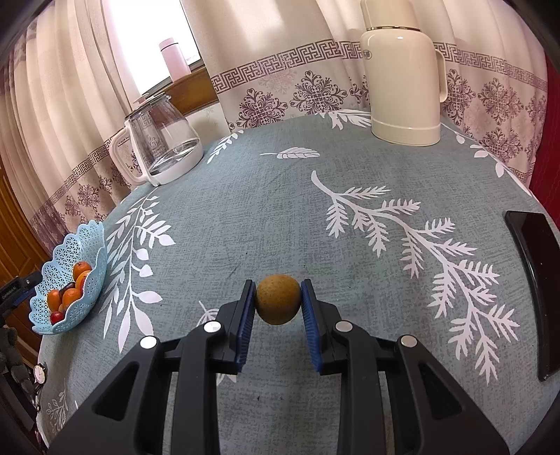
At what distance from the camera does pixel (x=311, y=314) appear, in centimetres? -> About 8.8 centimetres.
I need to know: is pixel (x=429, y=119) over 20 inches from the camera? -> No.
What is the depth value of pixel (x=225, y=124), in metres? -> About 0.568 metres.
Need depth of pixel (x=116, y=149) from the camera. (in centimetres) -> About 33.0 centimetres.
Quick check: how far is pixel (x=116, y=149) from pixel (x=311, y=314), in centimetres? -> About 47.3 centimetres.
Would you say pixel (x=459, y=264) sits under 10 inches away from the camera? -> Yes.
